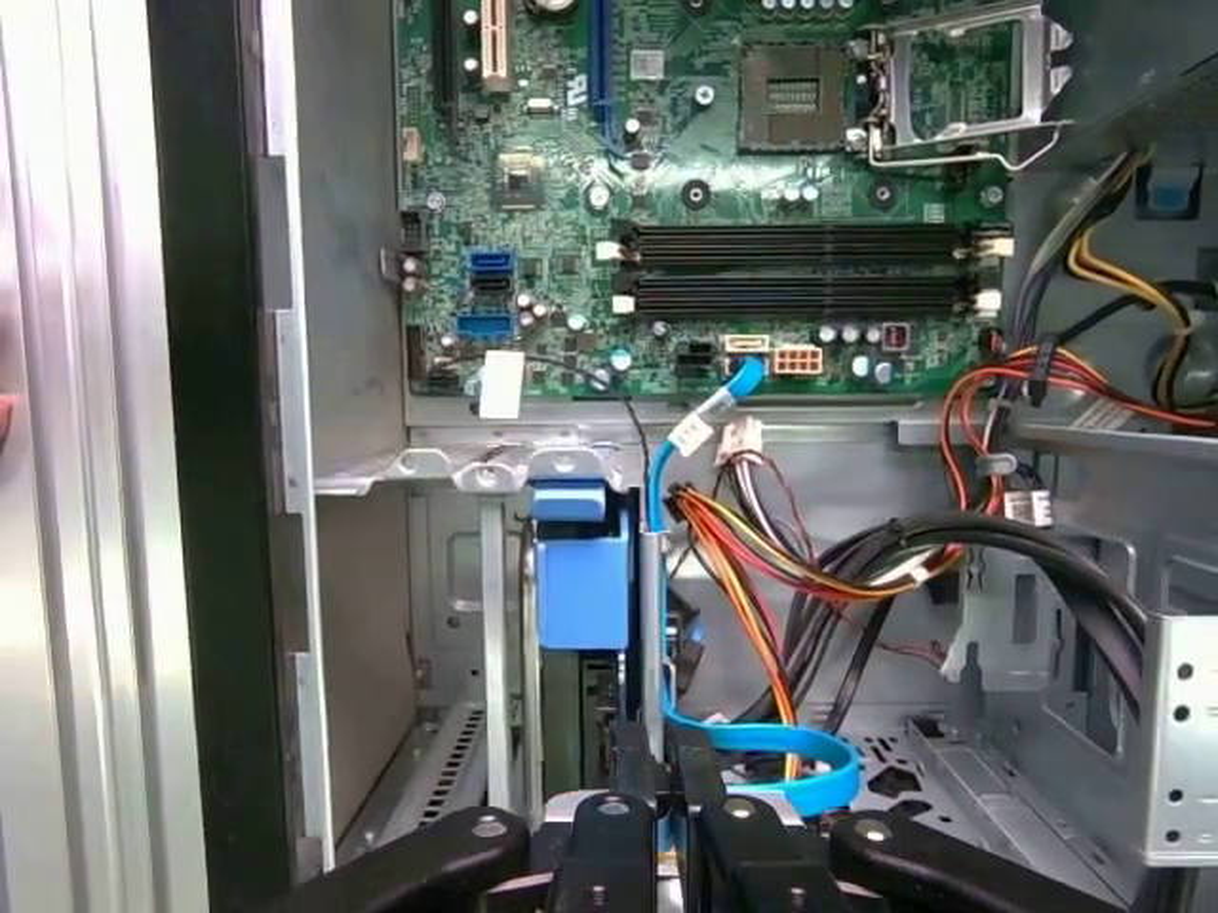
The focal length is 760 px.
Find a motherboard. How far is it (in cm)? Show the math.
Position in the image: (644, 200)
Edge pixels: (400, 198), (1005, 198)
Apparent size = 1005 - 400 = 605 px
Physical size ≈ 24.5 cm
Distance = focal length × physical size / apparent size = 760 × 24.5 / 605 = 30.8 cm
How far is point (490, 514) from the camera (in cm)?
18.0
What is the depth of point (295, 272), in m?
0.163
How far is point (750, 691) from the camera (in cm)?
34.0
